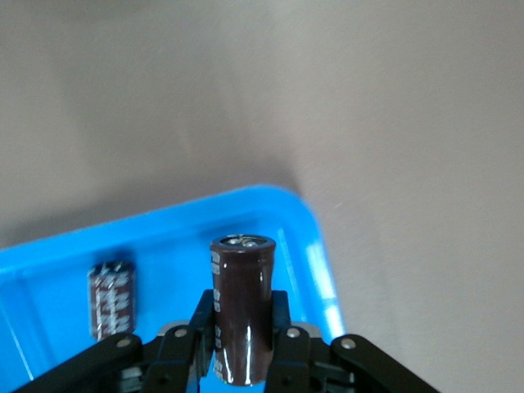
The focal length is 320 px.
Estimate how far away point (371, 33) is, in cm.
20.2
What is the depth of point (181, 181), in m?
0.219
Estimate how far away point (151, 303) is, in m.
0.229
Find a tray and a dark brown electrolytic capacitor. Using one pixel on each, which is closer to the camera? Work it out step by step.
Tray: at (44, 309), depth ~ 23.3 cm
Dark brown electrolytic capacitor: at (242, 258), depth ~ 13.2 cm
Depths: 13.2 < 23.3
Answer: dark brown electrolytic capacitor
